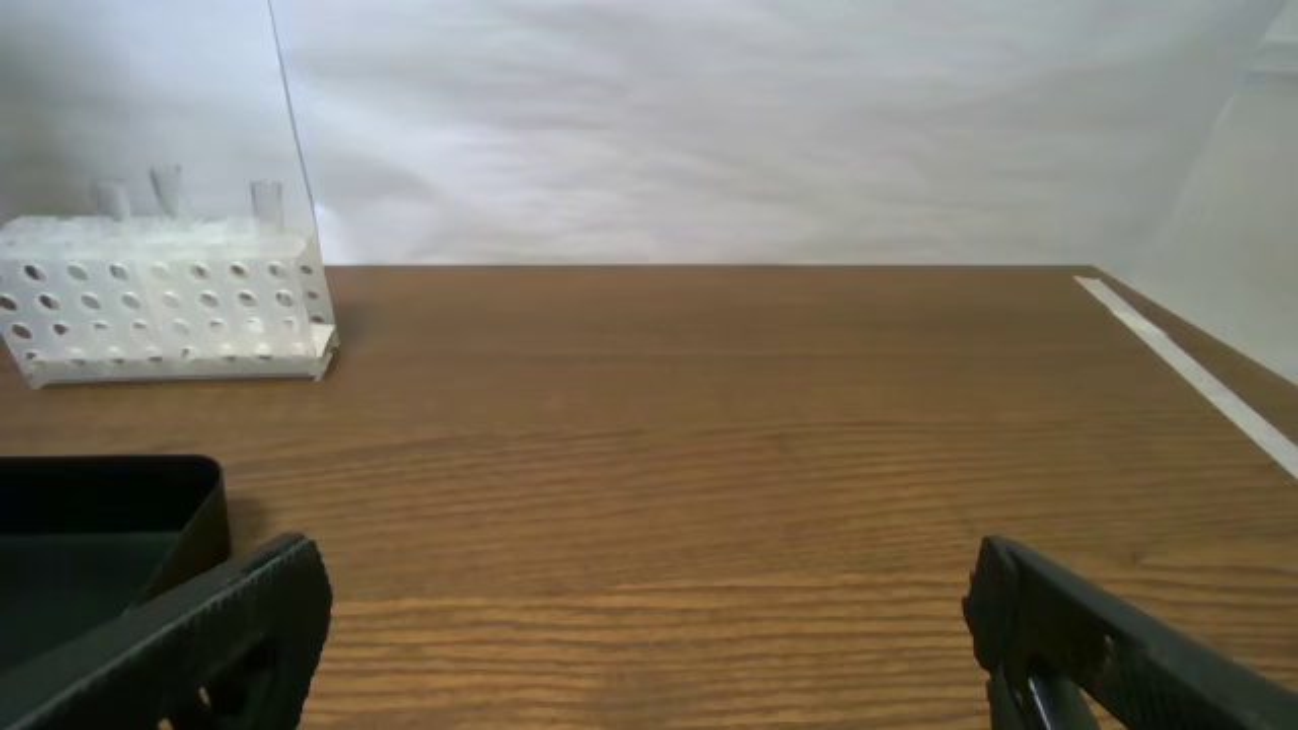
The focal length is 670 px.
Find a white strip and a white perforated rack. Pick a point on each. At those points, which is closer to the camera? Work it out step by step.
White strip: pixel (1209, 386), depth ≈ 50.3 cm
White perforated rack: pixel (142, 297), depth ≈ 40.6 cm
Depths: 40.6 < 50.3
Closer: white perforated rack
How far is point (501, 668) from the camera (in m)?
0.274
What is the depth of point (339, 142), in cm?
54.9
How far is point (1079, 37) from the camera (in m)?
0.573
